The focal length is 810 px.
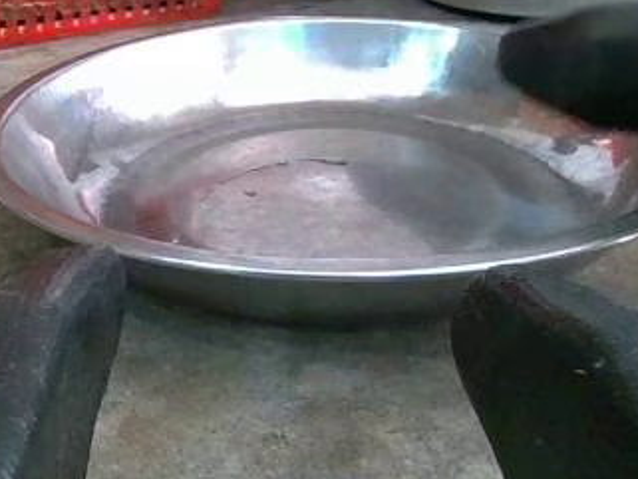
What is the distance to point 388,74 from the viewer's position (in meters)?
0.282

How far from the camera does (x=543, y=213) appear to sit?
222 mm

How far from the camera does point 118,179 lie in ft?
0.777

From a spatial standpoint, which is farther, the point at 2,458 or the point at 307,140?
the point at 307,140

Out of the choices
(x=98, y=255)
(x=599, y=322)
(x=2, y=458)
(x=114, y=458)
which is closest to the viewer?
(x=2, y=458)

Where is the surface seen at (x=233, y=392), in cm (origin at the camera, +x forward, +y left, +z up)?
(15.7, 1.7, -3.0)

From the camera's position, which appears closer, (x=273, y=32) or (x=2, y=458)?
(x=2, y=458)

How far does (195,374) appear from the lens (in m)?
0.161

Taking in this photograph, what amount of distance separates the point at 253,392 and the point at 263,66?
0.504 ft

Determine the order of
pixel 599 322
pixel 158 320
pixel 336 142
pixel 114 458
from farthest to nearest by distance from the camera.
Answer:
1. pixel 336 142
2. pixel 158 320
3. pixel 114 458
4. pixel 599 322

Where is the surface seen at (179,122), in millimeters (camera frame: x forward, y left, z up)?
(263, 46, 39)

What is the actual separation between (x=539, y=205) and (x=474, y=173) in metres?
0.025

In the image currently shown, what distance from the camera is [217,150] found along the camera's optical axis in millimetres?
254

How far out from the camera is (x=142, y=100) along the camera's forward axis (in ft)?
0.841

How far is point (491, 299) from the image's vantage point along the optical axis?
10.0 centimetres

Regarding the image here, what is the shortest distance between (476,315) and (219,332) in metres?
0.080

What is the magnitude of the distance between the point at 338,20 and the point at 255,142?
0.056 metres

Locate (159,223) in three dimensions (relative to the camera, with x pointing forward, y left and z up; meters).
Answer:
(0.218, 0.044, 0.004)

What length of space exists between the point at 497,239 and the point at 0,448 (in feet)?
0.550

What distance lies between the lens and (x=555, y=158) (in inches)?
9.60

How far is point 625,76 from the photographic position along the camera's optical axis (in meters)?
0.183

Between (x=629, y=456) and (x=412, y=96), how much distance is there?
0.220 metres

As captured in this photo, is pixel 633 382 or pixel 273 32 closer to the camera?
pixel 633 382
